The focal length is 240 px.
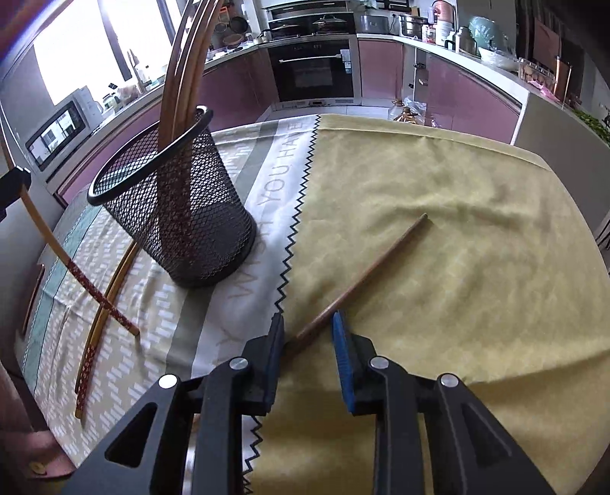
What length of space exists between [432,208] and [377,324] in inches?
4.12

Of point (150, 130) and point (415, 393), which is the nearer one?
point (415, 393)

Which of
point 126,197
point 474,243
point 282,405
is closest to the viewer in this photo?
point 126,197

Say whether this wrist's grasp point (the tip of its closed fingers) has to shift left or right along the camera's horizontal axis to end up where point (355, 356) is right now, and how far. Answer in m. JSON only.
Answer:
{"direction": "right", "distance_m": 0.017}

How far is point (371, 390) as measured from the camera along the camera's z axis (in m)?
0.069

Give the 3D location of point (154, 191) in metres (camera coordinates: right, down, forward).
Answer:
(-0.073, -0.035, 0.092)

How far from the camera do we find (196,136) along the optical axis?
0.296 ft

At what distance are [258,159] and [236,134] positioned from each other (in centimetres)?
7.8

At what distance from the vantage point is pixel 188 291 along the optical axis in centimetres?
15.7

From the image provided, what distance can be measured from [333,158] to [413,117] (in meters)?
1.360

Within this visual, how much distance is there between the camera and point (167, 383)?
0.204ft

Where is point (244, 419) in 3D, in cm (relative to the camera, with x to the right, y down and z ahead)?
(-3.4, 8.6, 10.5)

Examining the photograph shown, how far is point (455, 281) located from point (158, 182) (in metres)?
0.177

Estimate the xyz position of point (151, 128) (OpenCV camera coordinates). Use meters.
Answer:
(-0.114, -0.099, 0.122)

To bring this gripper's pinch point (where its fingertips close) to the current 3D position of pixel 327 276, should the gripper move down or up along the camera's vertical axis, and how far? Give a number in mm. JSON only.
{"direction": "up", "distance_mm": 29}

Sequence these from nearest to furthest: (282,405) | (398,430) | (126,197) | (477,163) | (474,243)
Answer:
(398,430) < (126,197) < (282,405) < (474,243) < (477,163)

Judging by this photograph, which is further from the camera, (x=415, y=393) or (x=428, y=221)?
(x=428, y=221)

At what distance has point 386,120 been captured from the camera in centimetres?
24.0

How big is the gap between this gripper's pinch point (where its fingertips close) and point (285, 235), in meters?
0.072

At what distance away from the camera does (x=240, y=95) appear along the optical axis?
1482 mm

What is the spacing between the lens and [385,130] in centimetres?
22.7

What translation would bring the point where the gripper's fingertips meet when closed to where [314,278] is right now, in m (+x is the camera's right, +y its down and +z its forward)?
(0.004, -0.027, 0.018)

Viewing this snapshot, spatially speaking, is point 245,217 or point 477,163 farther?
point 477,163

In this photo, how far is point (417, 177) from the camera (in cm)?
18.3

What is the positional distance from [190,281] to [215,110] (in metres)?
1.561

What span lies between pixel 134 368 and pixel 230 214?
13.8 centimetres

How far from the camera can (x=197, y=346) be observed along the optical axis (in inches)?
5.21
